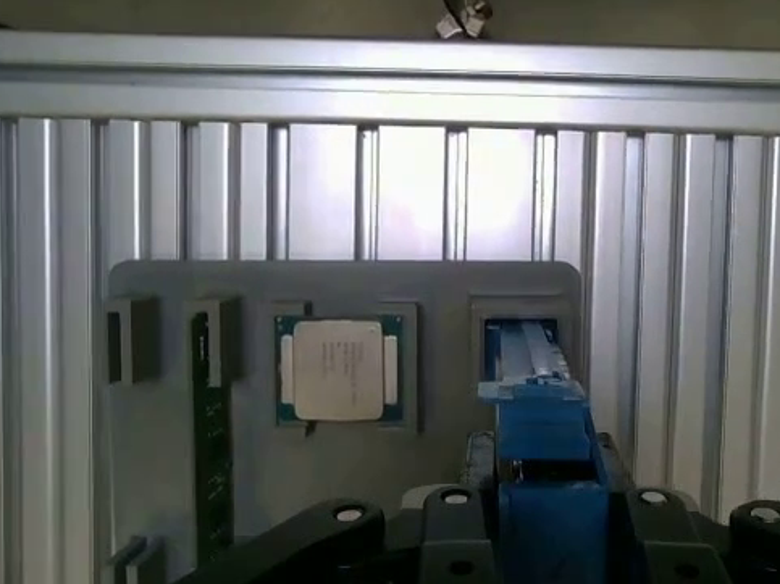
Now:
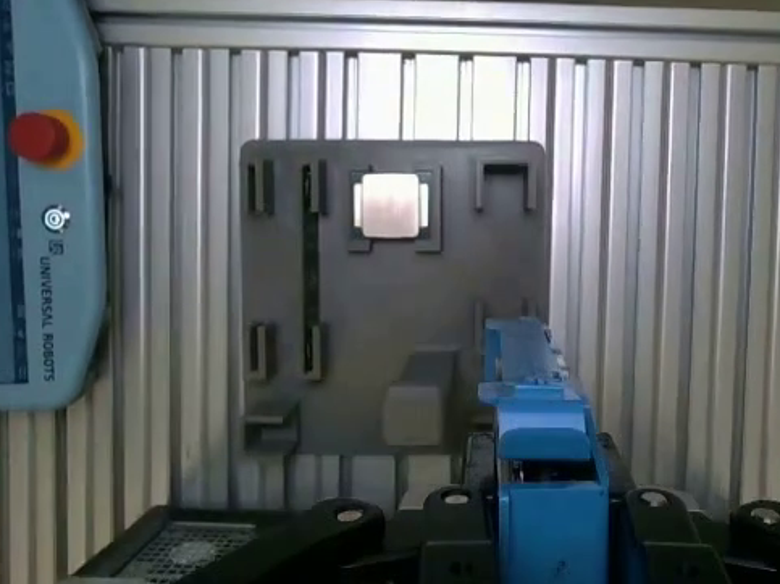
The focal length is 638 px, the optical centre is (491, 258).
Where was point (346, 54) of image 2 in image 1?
[271, 125]
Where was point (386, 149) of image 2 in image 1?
[334, 275]
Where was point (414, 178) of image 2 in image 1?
[375, 327]
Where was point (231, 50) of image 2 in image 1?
[95, 120]
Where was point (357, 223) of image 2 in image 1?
[287, 398]
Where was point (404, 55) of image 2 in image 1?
[361, 126]
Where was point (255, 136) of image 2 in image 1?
[134, 251]
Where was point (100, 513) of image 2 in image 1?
out of view
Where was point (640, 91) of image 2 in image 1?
[725, 179]
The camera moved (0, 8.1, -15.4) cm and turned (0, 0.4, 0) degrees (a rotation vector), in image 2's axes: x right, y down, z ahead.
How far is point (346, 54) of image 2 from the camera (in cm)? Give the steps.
In image 1: (271, 125)
Lens distortion: small
Without the rotation = (271, 125) rotated by (0, -0.4, 0) degrees = (266, 125)
Shift in x = 266 - 346 = -80 px
Pixels from centre = 266 - 491 = -225 px
Depth = (focal length × move right - pixels from centre × move ahead) / shift = (638 × 0 - (-225) × (-15.4)) / (-80) = (0 - 3465) / (-80) = -3465 / (-80) = 43.3 cm
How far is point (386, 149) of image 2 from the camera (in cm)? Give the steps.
In image 1: (334, 275)
Lens distortion: small
Without the rotation = (334, 275) rotated by (0, -0.4, 0) degrees = (329, 275)
Shift in y = 275 - 149 = 126 px
Pixels from centre = 275 - 258 = 17 px
Depth = (focal length × move down - pixels from centre × move ahead) / shift = (638 × 8.1 - 17 × (-15.4)) / 126 = (5167.8 - (-261.8)) / 126 = 5429.6 / 126 = 43.1 cm
